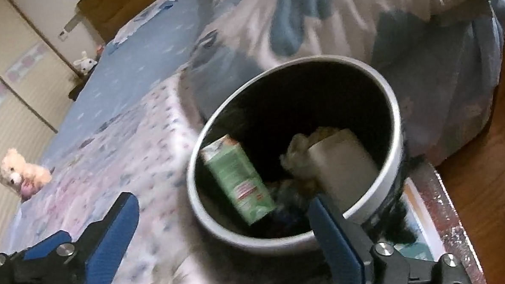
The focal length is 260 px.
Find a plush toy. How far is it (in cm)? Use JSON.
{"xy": [23, 171], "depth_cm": 67.3}
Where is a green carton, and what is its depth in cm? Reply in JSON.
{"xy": [237, 178], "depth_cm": 24.8}
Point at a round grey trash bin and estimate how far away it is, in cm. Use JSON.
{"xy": [212, 216], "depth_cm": 22.0}
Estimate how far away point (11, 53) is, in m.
1.79
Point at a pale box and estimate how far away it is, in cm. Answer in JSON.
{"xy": [341, 170], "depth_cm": 21.9}
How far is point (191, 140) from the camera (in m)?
0.37
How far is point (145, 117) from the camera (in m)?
0.46
